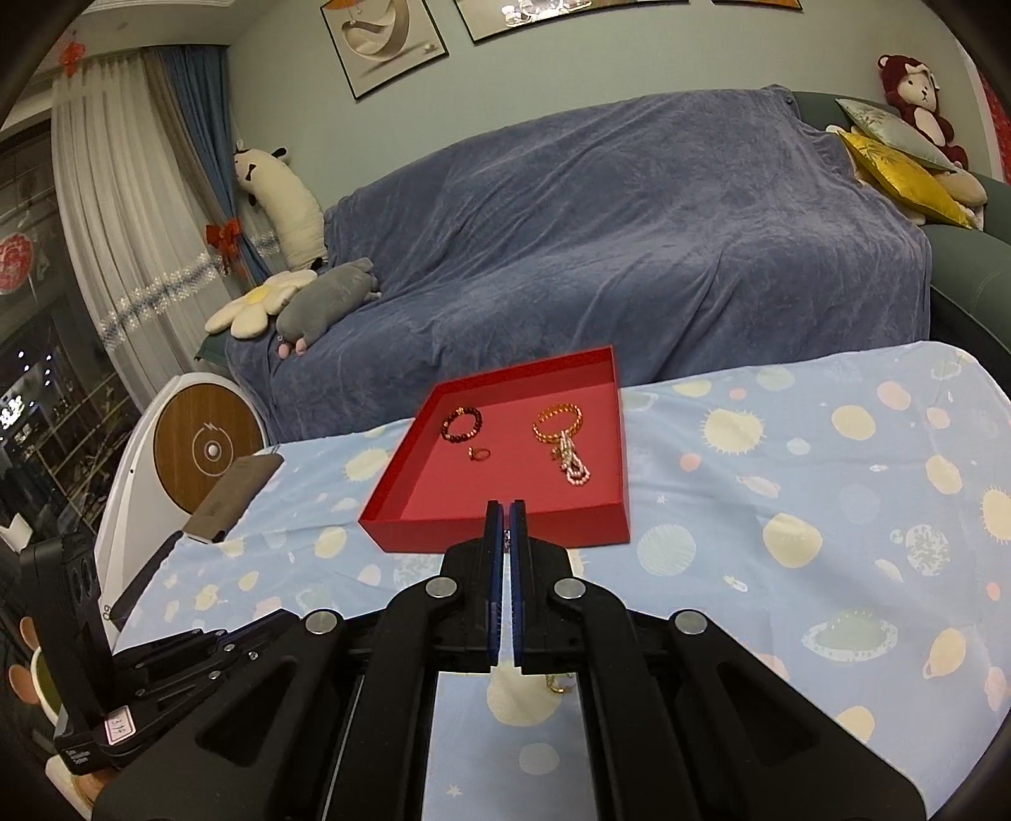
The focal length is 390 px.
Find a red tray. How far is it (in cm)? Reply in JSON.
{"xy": [429, 497], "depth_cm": 40.9}
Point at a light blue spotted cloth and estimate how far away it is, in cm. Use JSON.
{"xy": [826, 506], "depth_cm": 22.3}
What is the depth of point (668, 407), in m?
0.40
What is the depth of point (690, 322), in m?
0.76
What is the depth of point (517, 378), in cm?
49.0
